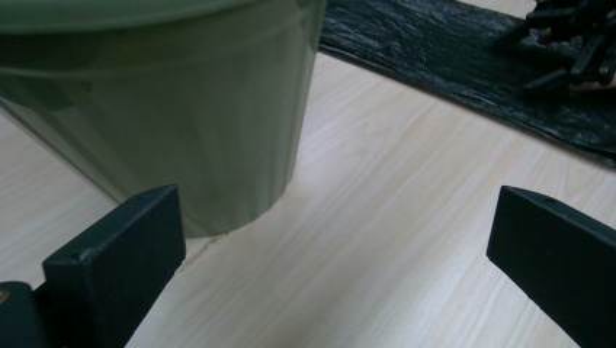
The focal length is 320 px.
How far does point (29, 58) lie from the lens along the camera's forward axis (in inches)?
4.04

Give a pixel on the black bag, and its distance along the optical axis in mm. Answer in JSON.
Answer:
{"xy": [451, 65], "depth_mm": 389}

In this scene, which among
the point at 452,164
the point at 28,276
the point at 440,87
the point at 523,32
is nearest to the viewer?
the point at 28,276

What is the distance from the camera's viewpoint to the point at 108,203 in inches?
10.21

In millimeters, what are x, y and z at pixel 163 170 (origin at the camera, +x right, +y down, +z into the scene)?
(-75, -2, 163)

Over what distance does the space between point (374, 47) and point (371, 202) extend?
0.750ft

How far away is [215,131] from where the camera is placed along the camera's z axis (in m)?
0.153

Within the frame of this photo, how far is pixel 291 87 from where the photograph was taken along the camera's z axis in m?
0.172

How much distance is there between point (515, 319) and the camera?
227mm

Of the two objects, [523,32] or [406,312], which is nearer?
[406,312]

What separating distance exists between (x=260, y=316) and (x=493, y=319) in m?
0.167

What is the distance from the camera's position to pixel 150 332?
20.8 cm

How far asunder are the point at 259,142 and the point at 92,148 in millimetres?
81

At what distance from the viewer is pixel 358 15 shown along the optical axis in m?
0.443

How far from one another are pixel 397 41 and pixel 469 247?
0.283m

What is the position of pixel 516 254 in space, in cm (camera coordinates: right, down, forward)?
(5.3, 2.0, 8.0)

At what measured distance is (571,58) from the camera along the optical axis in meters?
0.407
